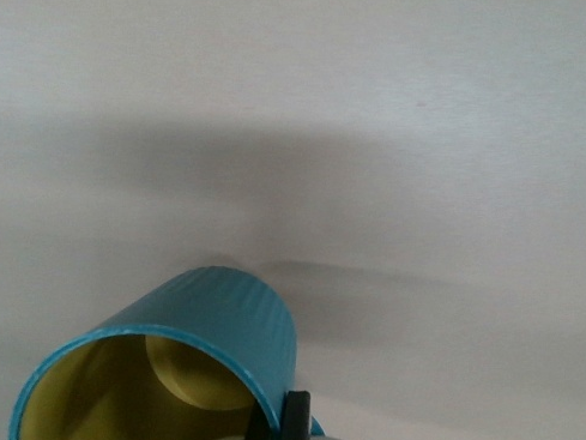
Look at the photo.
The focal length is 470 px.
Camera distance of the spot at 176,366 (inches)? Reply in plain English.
The distance from the camera to the spot at 176,366 is 8.5 inches.
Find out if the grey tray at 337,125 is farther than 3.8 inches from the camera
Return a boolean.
No grey tray in view, so I can't say.
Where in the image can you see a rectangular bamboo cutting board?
I can't tell, because I don't see any rectangular bamboo cutting board.
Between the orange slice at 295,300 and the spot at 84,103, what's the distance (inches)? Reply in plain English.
This photo doesn't show any orange slice.
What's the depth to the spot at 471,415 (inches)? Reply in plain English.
The distance from the camera to the spot at 471,415 is 9.7 inches.
